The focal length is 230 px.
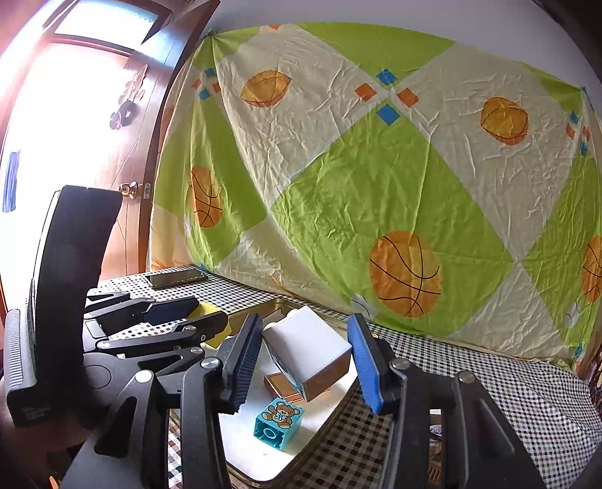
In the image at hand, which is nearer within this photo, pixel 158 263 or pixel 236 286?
pixel 236 286

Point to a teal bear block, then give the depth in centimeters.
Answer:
(279, 417), 16.9 centimeters

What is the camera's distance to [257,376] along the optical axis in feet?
0.85

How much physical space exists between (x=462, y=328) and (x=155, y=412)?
0.49 m

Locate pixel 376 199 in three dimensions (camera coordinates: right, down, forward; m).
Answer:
(0.134, -0.109, 0.404)

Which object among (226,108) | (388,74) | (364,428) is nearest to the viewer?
(364,428)

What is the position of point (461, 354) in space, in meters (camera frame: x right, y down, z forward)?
(0.322, 0.195, 0.364)

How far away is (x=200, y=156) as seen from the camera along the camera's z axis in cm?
53.7

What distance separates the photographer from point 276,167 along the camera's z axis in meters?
0.47

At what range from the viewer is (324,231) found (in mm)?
453

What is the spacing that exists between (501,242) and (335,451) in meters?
0.44

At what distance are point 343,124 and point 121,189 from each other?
72.4 centimetres

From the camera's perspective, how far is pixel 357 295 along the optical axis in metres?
0.46

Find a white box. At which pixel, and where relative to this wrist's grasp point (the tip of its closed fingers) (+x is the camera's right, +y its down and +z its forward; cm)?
(306, 347), offset (0.0, 0.6, -2.3)

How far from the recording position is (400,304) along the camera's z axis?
0.41 m

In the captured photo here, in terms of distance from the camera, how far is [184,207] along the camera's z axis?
59.2 cm

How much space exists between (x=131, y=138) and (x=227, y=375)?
3.270 ft

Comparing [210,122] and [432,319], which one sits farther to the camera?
[210,122]

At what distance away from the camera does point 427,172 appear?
14.24 inches
